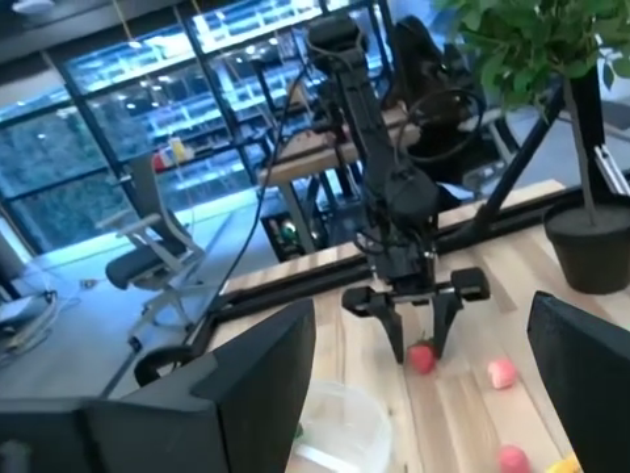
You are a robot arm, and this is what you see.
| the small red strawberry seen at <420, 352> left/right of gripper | right |
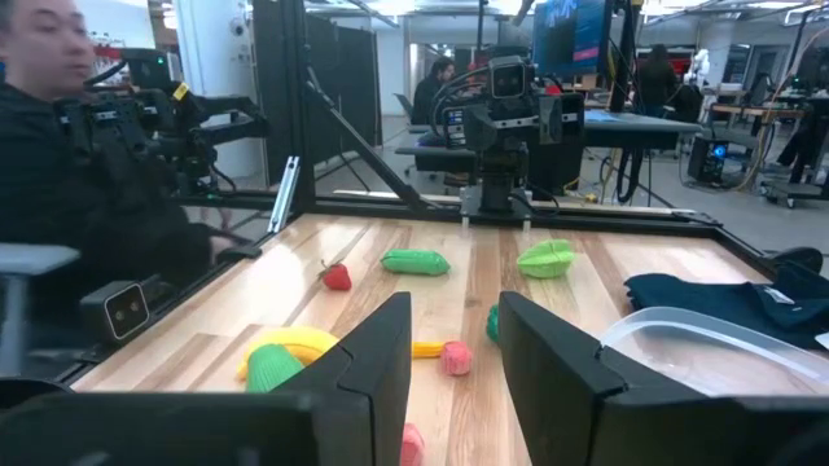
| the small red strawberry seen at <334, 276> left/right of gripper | left |
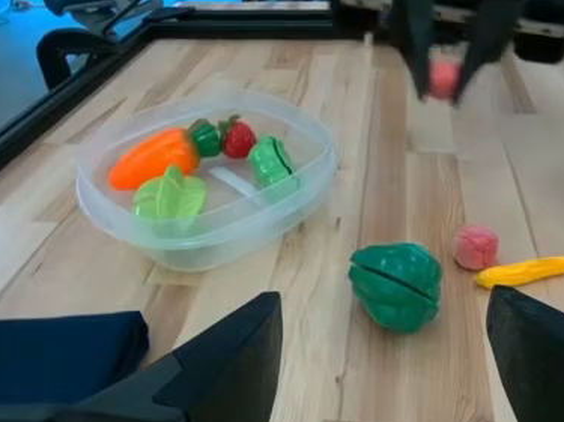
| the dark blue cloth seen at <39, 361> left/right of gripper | left |
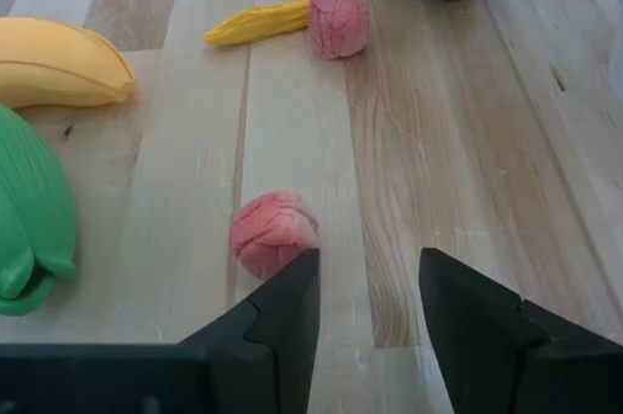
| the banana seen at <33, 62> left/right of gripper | left |
